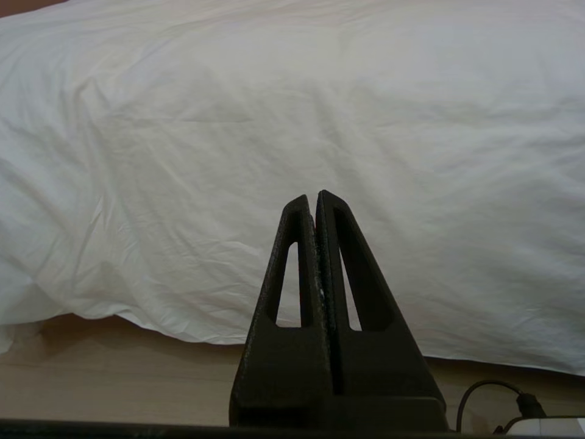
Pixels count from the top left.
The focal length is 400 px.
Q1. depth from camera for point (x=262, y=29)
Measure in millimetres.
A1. 548 mm or so.

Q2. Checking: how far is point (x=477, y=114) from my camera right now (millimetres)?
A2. It's roughly 463 mm from the lens.

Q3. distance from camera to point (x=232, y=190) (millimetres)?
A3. 521 mm.

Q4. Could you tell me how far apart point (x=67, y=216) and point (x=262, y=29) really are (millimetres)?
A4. About 375 mm, straight-line.

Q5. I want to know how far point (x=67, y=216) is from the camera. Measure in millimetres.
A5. It's 541 mm away.

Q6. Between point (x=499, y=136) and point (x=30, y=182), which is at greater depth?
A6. Point (x=30, y=182) lies farther out.

